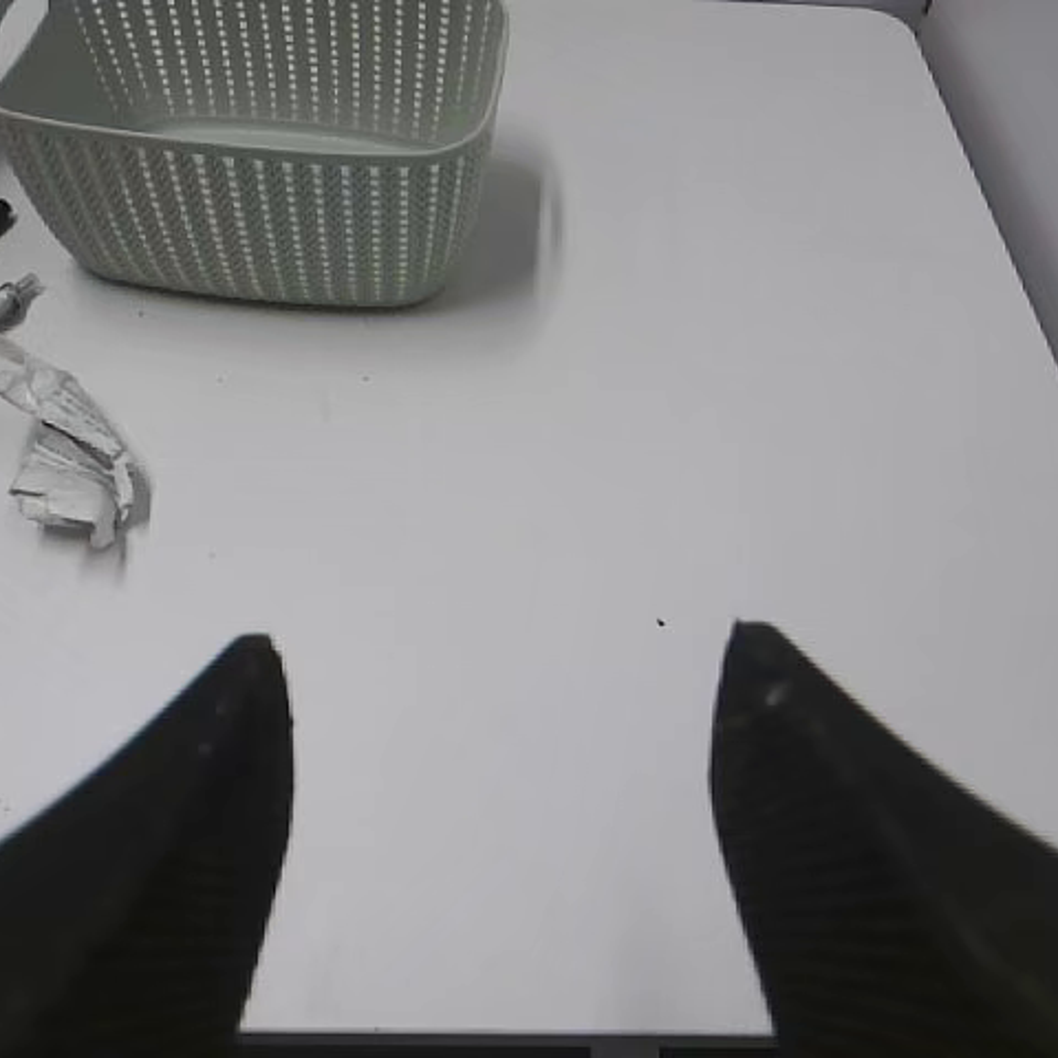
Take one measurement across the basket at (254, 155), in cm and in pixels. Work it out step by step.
Real span ≈ 18.8 cm
Edge pixels: (5, 155), (488, 155)
Span in pixels = 488 − 5 = 483 px
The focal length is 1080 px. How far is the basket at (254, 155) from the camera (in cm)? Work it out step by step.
Depth = focal length × real span ÷ span in pixels = 1080 × 18.8 ÷ 483 = 42.0 cm
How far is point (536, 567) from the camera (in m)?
0.406
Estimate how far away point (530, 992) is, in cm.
31.6
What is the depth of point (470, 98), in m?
0.521
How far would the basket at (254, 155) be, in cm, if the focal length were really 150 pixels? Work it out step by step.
Depth = focal length × real span ÷ span in pixels = 150 × 18.8 ÷ 483 = 5.8 cm
